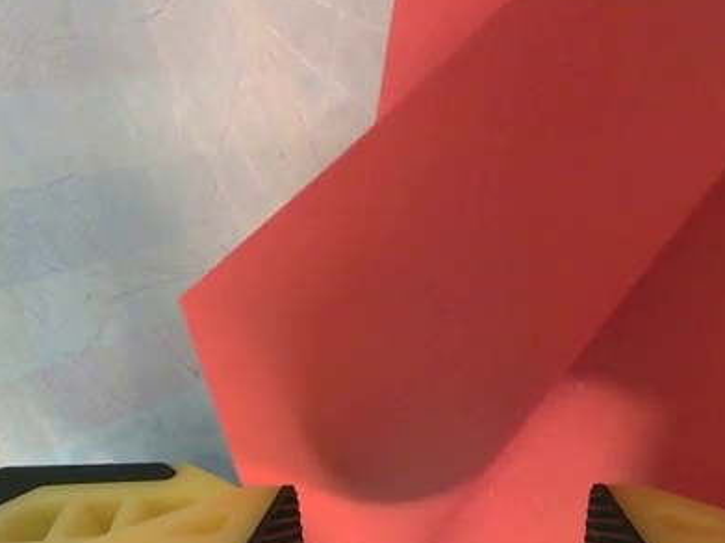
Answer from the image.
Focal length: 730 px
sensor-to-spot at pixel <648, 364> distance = 9 cm
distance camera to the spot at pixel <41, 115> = 20 cm
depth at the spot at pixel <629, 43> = 8 cm
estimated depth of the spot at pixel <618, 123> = 8 cm
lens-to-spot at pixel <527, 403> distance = 11 cm
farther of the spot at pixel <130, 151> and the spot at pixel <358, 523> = the spot at pixel <130, 151>
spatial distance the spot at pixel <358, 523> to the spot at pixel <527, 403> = 4 cm
